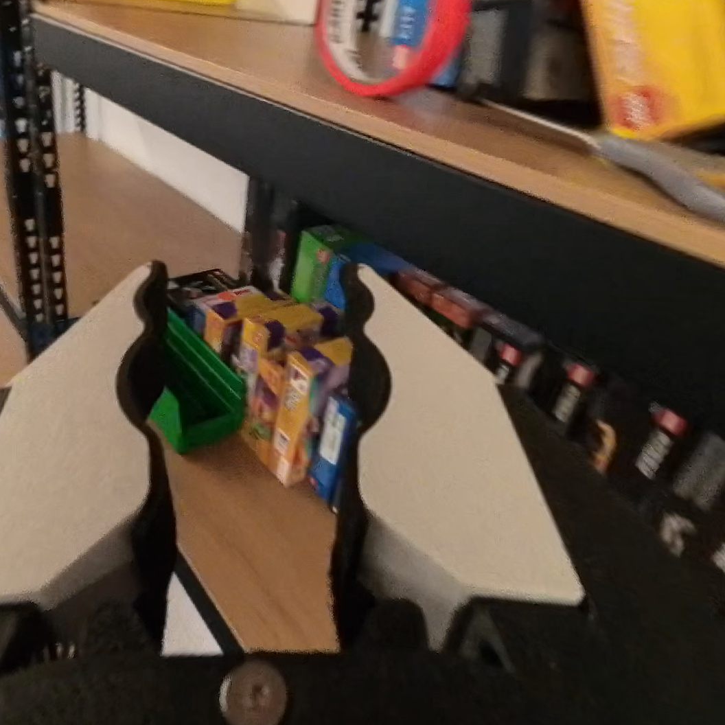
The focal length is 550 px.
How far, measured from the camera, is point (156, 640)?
0.653m

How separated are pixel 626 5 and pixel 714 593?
0.587 m

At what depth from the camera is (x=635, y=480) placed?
686 mm

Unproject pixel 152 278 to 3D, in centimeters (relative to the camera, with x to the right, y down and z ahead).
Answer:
(-4.7, -1.9, 11.2)

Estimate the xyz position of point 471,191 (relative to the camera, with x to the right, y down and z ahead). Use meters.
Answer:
(0.045, -0.079, 0.256)

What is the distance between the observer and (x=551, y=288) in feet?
0.809

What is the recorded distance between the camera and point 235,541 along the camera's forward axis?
0.668 metres

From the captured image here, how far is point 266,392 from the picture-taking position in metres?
0.724

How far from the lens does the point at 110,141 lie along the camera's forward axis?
6.005ft

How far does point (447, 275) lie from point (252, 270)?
731mm

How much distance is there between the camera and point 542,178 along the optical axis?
23.8 cm

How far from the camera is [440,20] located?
30.5 cm

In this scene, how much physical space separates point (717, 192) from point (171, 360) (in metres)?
0.797

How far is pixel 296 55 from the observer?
1.634 feet

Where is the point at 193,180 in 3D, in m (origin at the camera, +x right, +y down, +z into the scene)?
(-0.513, -0.545, 1.517)
